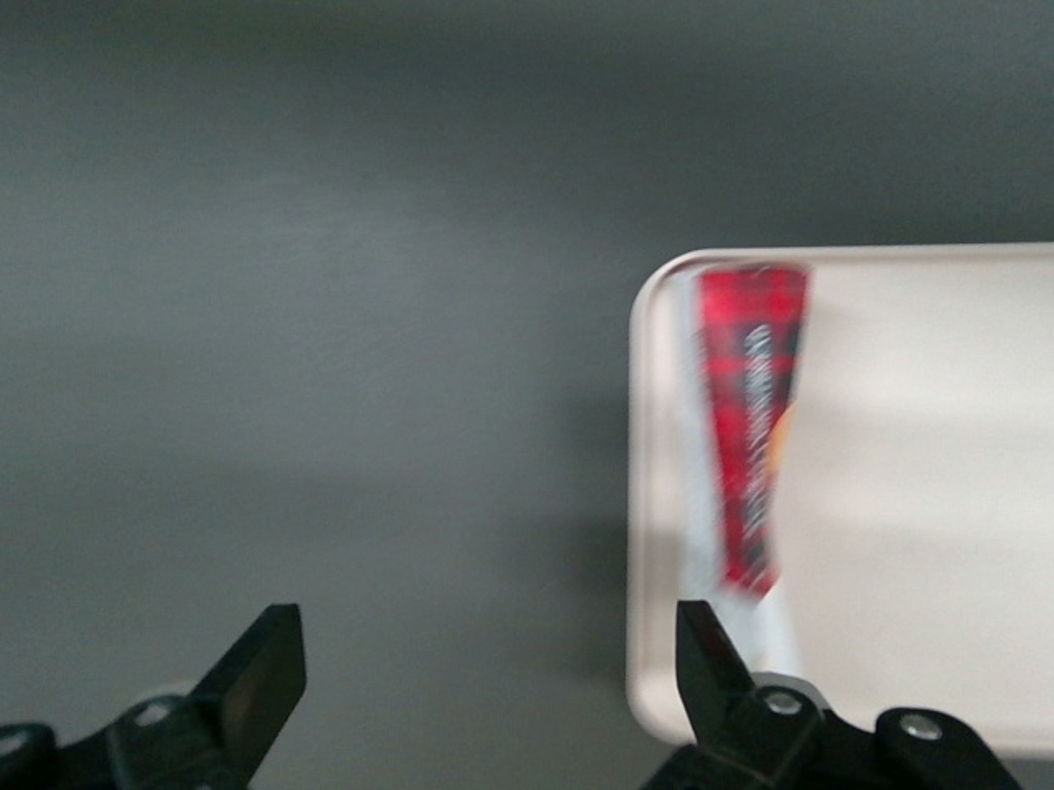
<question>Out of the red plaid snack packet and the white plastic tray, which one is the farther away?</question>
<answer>the white plastic tray</answer>
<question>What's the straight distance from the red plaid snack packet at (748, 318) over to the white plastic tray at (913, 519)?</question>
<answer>approximately 18.4 centimetres</answer>
